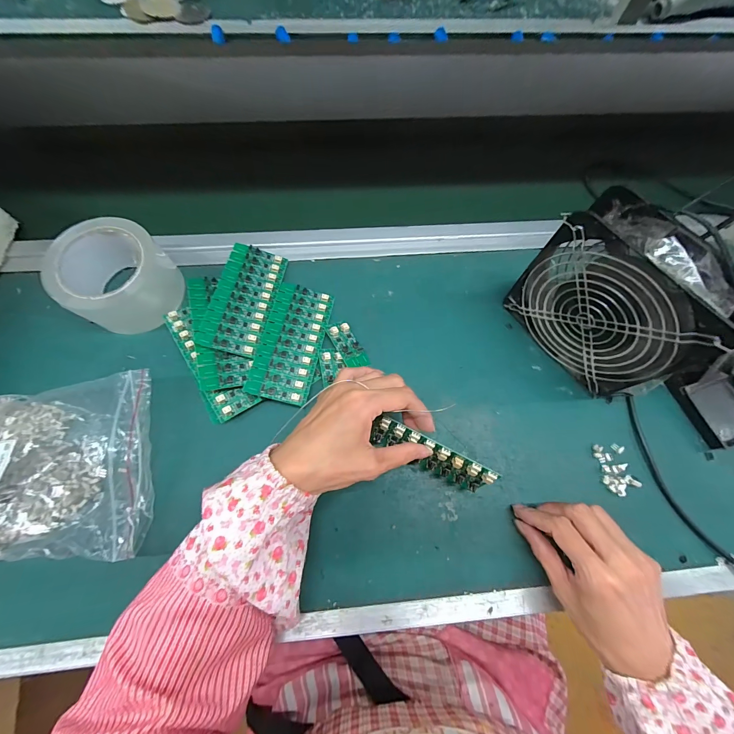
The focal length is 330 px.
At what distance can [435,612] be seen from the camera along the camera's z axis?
285 mm

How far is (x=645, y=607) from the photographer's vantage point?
0.23 metres

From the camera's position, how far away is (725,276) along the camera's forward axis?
0.801 ft

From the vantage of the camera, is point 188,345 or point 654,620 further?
point 188,345

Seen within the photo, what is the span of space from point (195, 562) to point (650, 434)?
0.44 m

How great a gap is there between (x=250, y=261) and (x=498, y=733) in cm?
49.6

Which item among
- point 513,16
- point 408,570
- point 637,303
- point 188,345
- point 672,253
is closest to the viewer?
point 672,253

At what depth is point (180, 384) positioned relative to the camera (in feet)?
1.09

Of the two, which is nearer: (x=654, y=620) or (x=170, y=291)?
(x=654, y=620)

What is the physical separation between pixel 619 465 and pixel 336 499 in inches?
11.30

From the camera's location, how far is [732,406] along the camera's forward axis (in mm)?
359

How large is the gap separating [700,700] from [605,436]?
7.83 inches

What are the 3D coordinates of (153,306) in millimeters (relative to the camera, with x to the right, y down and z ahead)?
(-232, -66, 355)

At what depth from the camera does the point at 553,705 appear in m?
0.42

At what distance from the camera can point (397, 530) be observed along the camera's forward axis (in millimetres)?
308

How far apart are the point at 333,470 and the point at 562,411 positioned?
0.27 m

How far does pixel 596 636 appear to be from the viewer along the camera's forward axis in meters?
0.24

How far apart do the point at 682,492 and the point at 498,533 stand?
194mm

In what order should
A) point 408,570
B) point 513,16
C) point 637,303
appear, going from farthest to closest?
point 513,16, point 408,570, point 637,303

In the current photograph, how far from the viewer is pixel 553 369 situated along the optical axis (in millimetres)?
367

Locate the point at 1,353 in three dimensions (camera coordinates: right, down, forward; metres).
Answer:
(-0.409, -0.015, 0.366)

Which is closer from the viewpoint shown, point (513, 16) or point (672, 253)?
point (672, 253)

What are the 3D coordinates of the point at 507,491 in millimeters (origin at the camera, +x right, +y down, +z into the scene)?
(138, 123, 323)
